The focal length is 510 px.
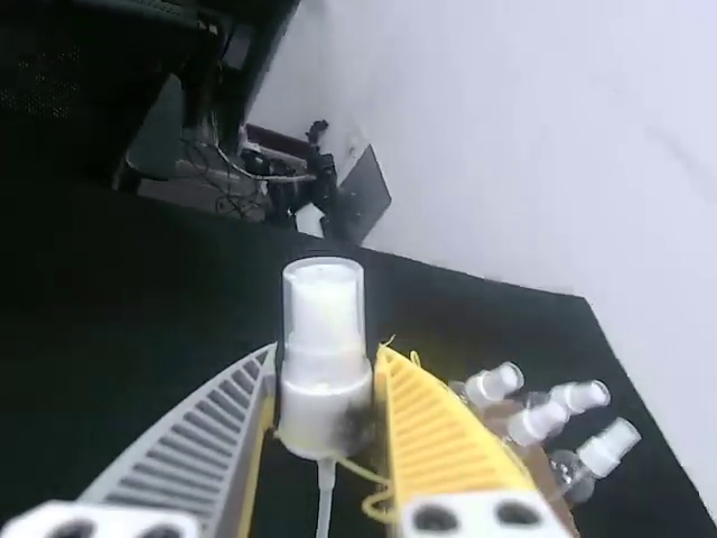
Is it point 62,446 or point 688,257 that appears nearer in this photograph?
point 62,446

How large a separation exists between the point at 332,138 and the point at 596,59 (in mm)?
992

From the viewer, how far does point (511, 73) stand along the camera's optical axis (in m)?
1.00

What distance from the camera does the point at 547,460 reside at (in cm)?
45.8

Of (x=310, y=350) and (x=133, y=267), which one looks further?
(x=133, y=267)

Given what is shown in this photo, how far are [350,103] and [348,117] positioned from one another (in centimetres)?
4.4

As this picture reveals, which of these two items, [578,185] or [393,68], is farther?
[393,68]

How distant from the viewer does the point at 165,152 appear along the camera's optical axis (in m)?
0.73

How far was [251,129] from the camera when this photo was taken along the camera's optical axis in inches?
74.78

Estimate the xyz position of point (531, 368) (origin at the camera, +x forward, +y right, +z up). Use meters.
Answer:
(0.622, 0.226, -0.129)

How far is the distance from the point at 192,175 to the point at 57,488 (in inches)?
56.12

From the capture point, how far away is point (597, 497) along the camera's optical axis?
1.732 ft

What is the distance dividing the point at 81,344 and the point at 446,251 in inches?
32.47

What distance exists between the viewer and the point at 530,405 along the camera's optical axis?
46.7 cm

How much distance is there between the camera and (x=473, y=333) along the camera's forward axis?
2.025 feet

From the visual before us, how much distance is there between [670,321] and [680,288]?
0.147ft

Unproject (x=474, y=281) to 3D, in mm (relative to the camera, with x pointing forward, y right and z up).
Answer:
(694, 175, -27)

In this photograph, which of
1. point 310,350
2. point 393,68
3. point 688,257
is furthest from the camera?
point 393,68

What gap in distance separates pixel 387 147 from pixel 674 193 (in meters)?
0.80

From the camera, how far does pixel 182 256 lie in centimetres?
48.9

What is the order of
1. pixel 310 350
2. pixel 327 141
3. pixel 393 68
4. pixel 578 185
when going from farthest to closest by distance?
pixel 327 141
pixel 393 68
pixel 578 185
pixel 310 350

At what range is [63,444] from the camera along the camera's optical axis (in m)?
0.34

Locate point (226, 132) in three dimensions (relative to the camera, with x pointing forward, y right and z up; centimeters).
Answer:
(186.0, -43.4, 47.0)
